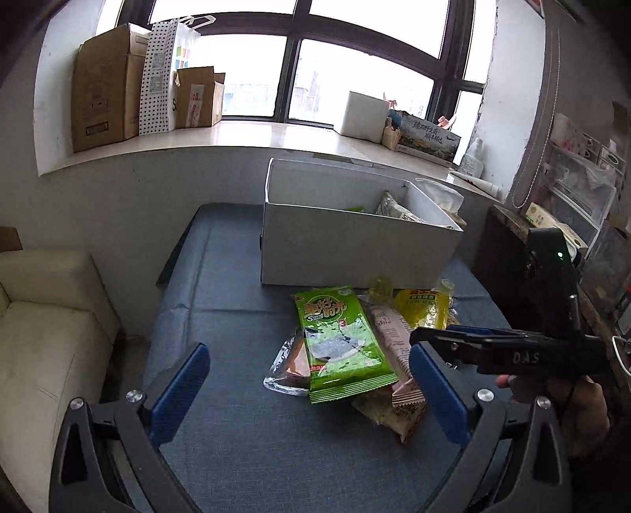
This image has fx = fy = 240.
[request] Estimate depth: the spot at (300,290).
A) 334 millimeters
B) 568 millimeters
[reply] A) 334 millimeters
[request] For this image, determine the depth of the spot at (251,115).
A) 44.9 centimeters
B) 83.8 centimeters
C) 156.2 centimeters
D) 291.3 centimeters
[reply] B) 83.8 centimeters
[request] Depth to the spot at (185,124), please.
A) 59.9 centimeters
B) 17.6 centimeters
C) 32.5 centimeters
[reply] A) 59.9 centimeters
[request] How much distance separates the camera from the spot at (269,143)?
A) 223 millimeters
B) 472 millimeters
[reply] B) 472 millimeters
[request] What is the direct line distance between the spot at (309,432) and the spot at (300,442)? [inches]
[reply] 0.5 inches
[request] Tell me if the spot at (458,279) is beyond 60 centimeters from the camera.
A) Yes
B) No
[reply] B) No
